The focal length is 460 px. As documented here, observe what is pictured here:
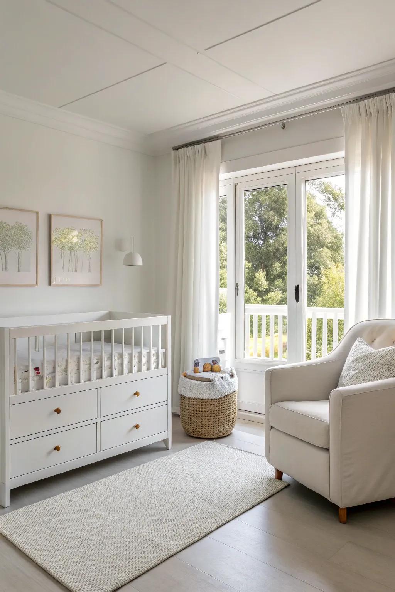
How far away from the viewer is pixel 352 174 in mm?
3062

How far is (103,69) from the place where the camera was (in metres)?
2.81

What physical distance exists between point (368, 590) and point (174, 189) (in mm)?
3294

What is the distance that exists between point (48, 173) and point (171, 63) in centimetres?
133

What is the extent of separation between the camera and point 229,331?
4.11m

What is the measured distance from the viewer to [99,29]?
2361 mm

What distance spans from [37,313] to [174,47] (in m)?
2.06

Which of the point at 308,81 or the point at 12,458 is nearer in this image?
the point at 12,458

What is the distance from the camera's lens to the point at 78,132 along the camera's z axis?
3689 millimetres

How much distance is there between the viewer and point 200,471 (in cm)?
277

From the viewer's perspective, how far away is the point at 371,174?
2.96 m

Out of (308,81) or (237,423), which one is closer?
(308,81)

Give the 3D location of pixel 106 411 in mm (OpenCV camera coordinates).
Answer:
(-564, 712, 2828)

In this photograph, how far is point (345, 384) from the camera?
2496 millimetres

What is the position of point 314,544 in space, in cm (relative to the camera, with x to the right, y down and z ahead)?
(51, 107, 197)

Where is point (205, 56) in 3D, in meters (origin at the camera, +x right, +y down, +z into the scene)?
(0.05, -1.39, 2.66)

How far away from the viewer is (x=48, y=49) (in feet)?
8.41

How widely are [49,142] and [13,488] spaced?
2.45m

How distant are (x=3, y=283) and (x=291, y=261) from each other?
2185 millimetres

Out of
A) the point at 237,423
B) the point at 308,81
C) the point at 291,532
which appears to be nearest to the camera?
the point at 291,532

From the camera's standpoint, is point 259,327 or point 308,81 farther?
point 259,327

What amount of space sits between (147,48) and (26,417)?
7.01 ft

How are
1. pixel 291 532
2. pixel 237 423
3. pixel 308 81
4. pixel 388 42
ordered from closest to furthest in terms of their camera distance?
pixel 291 532 → pixel 388 42 → pixel 308 81 → pixel 237 423
